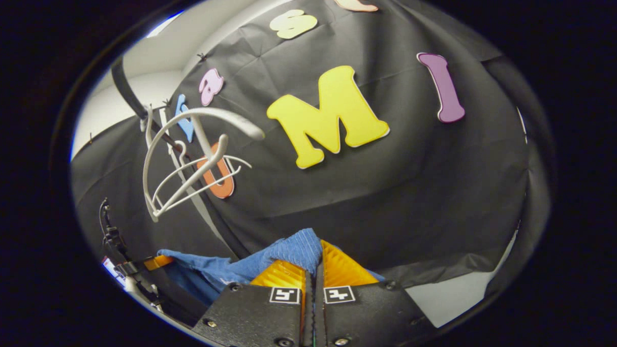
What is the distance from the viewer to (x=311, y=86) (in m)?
0.491

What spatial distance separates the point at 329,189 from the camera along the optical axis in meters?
0.592

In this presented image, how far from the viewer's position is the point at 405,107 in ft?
1.296

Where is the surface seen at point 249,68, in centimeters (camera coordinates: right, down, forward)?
(-27.5, -55.0, 56.0)

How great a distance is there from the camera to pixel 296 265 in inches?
3.83

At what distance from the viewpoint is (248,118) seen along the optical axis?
24.86 inches

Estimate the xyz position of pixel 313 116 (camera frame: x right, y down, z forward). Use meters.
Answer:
(0.015, -0.221, 0.518)

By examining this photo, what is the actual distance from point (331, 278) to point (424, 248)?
2.735 ft

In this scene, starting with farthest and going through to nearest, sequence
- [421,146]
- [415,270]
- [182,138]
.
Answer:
[182,138] → [415,270] → [421,146]

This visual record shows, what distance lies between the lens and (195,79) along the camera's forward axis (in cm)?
68.0

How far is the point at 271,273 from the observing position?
85 millimetres

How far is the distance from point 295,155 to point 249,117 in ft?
0.932

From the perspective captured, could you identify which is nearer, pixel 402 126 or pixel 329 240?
pixel 402 126

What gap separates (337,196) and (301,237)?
18.76 inches

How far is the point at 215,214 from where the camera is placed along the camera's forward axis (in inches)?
36.00

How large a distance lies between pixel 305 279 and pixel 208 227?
112.0 centimetres

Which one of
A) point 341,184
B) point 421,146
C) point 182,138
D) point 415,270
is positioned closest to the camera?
point 421,146

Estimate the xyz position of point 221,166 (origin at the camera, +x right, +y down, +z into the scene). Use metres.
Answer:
(-0.463, -0.043, 0.781)

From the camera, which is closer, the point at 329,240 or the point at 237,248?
the point at 329,240

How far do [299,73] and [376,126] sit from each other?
0.355m

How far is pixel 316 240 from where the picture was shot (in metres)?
0.126

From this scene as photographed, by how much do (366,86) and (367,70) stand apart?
0.070 meters
